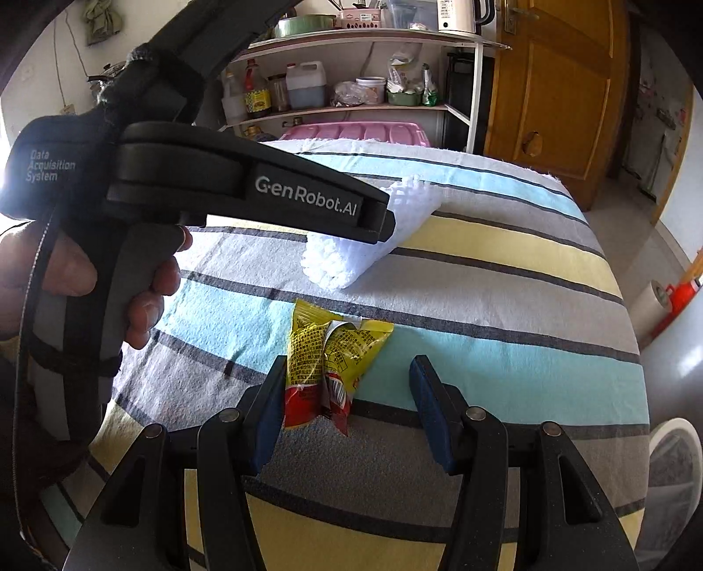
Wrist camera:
Operator: Need the closer of pixel (443, 463) and pixel (444, 123) to the camera.
Robot: Pixel (443, 463) is the nearer one.
Operator: Need the closer of pixel (447, 489) and pixel (512, 93) to the camera.
Robot: Pixel (447, 489) is the nearer one.
Operator: Estimate the distance between the camera and pixel (267, 406). Answer in inches.
Robot: The camera is 3.2 inches from pixel (267, 406).
Operator: Depth to pixel (133, 345), please. Answer in inches.
Robot: 3.2 inches or so.
Operator: From where this photo was taken, how far away is pixel (451, 451) (inches)?
Robot: Approximately 2.5 inches.
